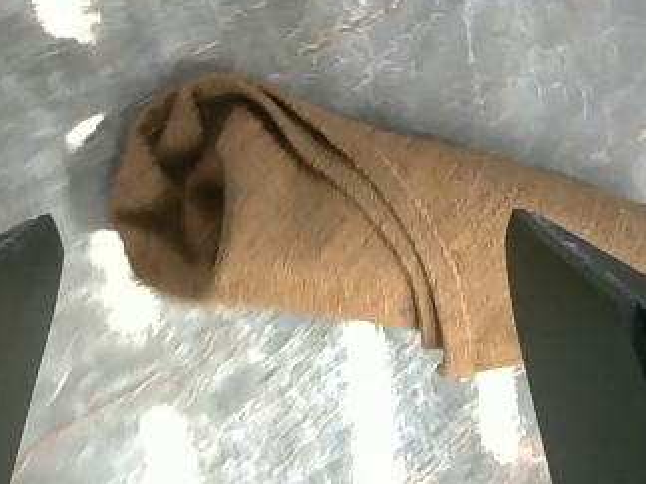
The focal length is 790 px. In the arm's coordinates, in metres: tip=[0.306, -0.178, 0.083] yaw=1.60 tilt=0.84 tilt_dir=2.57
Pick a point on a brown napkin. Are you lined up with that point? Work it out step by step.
Brown napkin: at (254, 196)
Where the gripper would land, going straight down: (158, 169)
Offset right in the picture ≈ 0.011 m
Offset up in the picture ≈ -0.001 m
Picture right, in the arm's axes = (cos(yaw), sin(yaw)) = (cos(1.60), sin(1.60)) = (-0.029, 1.000)
Picture up, in the arm's axes = (-sin(yaw), cos(yaw)) = (-1.000, -0.029)
Move = offset right × picture right + offset up × picture up = 0.011 × (-0.029, 1.000) + (-0.001) × (-1.000, -0.029) = (0.001, 0.011) m
Goal = tip + move = (0.306, -0.178) + (0.001, 0.011) = (0.307, -0.167) m
Length of the move = √(0.001² + 0.011²) = 0.011 m
Lined up (within 0.02 m)? 0.011 < 0.02, so yes
